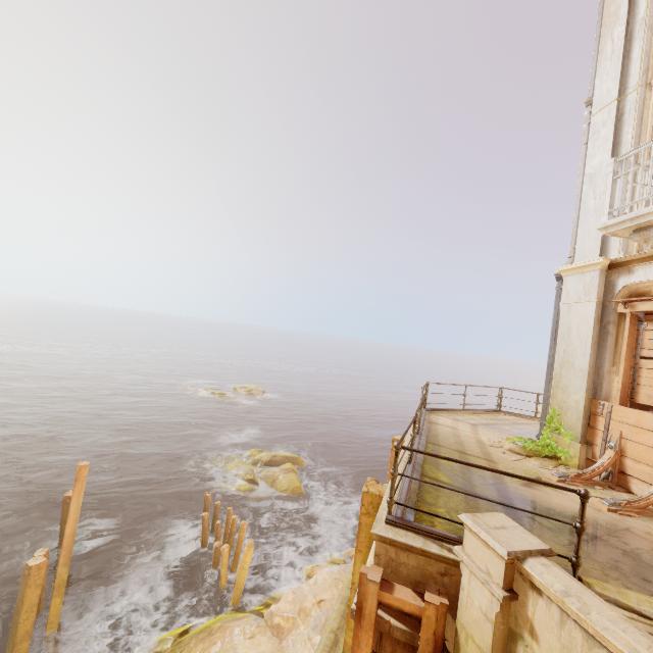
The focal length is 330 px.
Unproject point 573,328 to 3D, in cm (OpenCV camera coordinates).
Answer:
(594, 4, 784)

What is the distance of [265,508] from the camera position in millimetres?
19375

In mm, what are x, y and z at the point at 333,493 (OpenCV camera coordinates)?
(468, 11768, 23031)

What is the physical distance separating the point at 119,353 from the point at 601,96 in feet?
290

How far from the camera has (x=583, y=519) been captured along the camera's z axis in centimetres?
342

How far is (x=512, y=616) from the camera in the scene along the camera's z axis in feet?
9.41

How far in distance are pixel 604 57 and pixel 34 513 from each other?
2874 cm

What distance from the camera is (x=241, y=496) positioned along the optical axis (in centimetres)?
1981

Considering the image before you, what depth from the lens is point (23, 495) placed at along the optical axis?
1827 cm

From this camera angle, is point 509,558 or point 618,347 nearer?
point 509,558

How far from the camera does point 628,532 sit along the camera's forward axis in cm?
479

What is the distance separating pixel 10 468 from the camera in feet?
68.3

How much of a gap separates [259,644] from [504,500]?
9125 mm

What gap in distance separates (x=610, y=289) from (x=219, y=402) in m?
40.8

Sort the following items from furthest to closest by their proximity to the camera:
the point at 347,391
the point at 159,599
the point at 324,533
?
the point at 347,391
the point at 324,533
the point at 159,599

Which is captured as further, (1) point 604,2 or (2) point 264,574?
(2) point 264,574

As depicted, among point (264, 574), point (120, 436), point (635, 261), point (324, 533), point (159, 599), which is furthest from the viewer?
point (120, 436)

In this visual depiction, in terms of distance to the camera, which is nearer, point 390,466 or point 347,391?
point 390,466

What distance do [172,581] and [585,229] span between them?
757 inches

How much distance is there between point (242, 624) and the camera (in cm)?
1045

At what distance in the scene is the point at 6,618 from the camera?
444 inches

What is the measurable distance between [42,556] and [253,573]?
8.43m

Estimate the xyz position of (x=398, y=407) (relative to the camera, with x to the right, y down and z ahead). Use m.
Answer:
(12.23, 13.80, 55.53)
